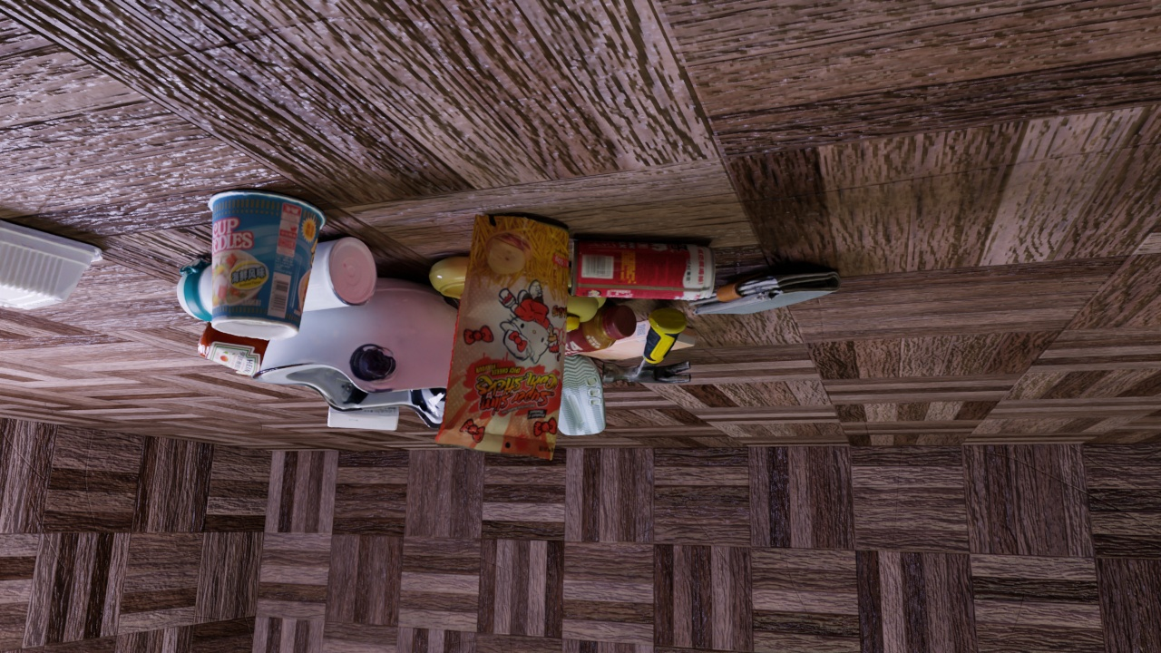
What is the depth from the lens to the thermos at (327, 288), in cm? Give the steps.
Edges: (176, 293), (375, 268)
Actual size across the line of sight ≈ 20.3 cm
Size in pixels = √((375 - 176)² + (293 - 268)²) = 201 px
Focal length ≈ 830 px
Depth = focal length · actual size / size in pixels = 830 · 20.3 / 201 = 83.8 cm
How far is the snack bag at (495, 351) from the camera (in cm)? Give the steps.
Edges: (533, 218), (493, 451)
Actual size across the line of sight ≈ 21.2 cm
Size in pixels = √((533 - 493)² + (451 - 218)²) = 236 px
Depth = focal length · actual size / size in pixels = 830 · 21.2 / 236 = 74.6 cm
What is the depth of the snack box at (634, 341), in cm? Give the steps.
Edges: (569, 353), (693, 329)
Actual size across the line of sight ≈ 17.7 cm
Size in pixels = √((693 - 569)² + (353 - 329)²) = 126 px
Depth = focal length · actual size / size in pixels = 830 · 17.7 / 126 = 116.6 cm
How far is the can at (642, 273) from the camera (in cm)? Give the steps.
Edges: (571, 267), (715, 273)
Actual size across the line of sight ≈ 13.7 cm
Size in pixels = √((715 - 571)² + (273 - 267)²) = 144 px
Depth = focal length · actual size / size in pixels = 830 · 13.7 / 144 = 79.0 cm
